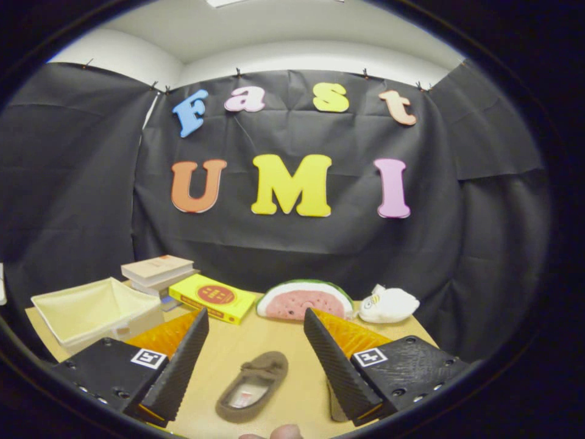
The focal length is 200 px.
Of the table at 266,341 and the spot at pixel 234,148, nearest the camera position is the table at 266,341.
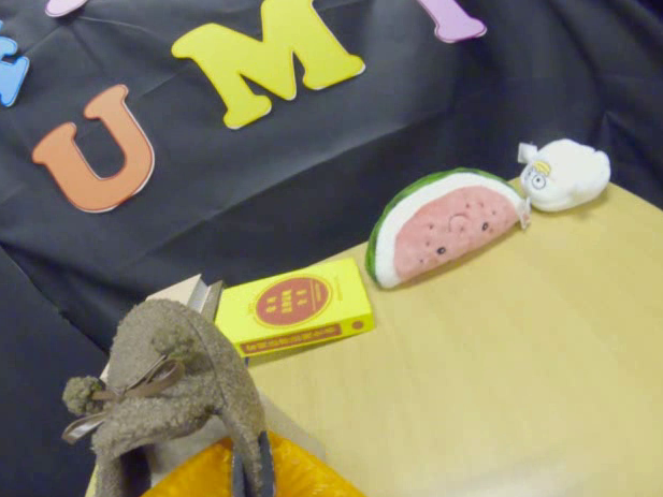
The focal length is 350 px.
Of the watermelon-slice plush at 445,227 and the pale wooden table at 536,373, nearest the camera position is the pale wooden table.
